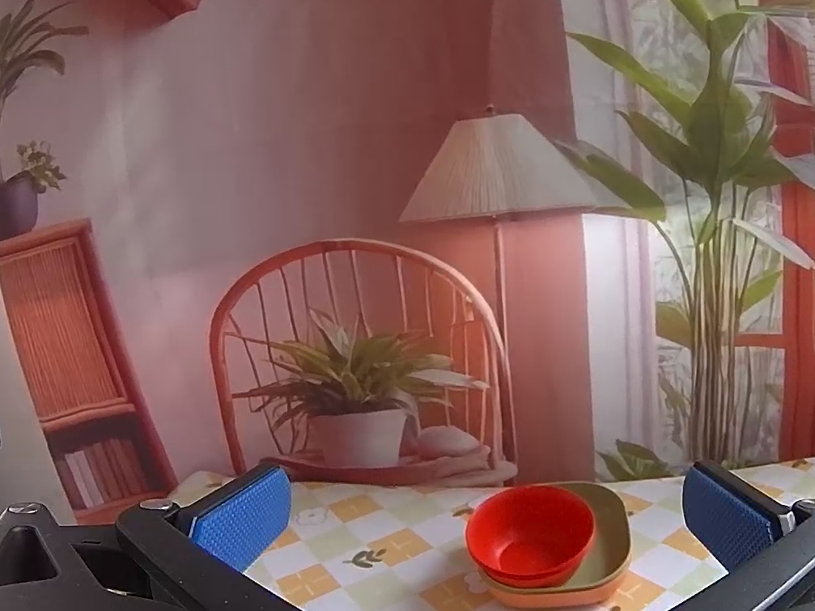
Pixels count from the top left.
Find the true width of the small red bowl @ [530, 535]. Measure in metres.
about 0.12 metres
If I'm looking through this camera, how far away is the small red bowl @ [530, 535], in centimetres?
about 58 centimetres
